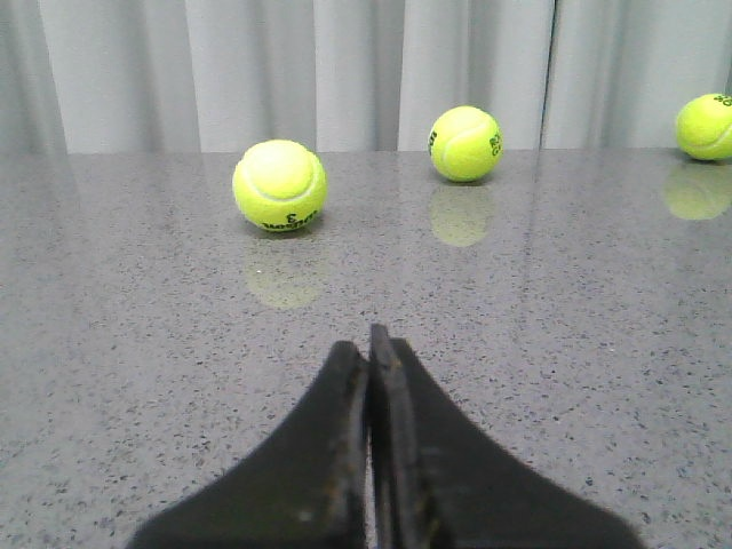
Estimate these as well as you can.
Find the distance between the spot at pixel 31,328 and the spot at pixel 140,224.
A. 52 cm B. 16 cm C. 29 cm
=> B
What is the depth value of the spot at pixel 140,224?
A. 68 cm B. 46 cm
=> B
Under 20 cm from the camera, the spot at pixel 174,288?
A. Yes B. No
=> B
